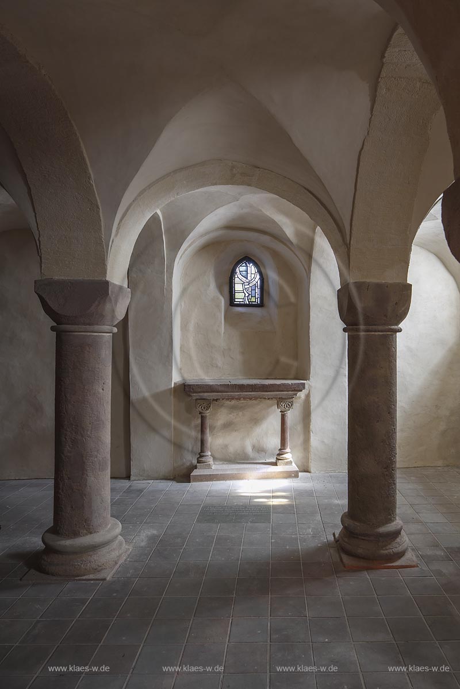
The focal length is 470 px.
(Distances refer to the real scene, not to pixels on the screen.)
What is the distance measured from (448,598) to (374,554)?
0.66 metres

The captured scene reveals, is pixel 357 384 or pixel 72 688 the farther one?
pixel 357 384

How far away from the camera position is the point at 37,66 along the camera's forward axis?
323 cm

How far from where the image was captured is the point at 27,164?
12.1ft

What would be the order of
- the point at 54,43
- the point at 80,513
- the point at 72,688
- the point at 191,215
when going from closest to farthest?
the point at 72,688 → the point at 54,43 → the point at 80,513 → the point at 191,215

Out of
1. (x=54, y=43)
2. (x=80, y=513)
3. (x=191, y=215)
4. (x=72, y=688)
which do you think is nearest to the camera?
(x=72, y=688)

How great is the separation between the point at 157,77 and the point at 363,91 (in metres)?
1.49

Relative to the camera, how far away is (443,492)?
20.3ft

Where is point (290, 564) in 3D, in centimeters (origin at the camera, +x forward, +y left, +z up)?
(405, -52, -191)

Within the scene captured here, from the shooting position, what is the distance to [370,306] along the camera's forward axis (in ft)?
13.5

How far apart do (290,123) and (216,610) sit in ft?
12.3

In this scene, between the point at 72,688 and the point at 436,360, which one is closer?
the point at 72,688

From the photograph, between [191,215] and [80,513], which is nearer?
[80,513]

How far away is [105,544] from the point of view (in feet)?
13.1

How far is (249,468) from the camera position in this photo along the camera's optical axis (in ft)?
23.1

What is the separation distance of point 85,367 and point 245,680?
2.54 m

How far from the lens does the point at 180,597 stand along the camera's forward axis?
11.6 ft

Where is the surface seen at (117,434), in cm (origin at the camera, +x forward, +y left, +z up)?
(715, 173, -138)

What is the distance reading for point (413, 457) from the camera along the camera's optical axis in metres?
7.73

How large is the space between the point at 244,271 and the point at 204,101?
15.6ft

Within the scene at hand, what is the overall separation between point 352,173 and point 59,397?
311cm

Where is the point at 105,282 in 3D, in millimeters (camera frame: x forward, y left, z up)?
(3926, 1044, 518)

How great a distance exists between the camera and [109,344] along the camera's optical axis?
416cm
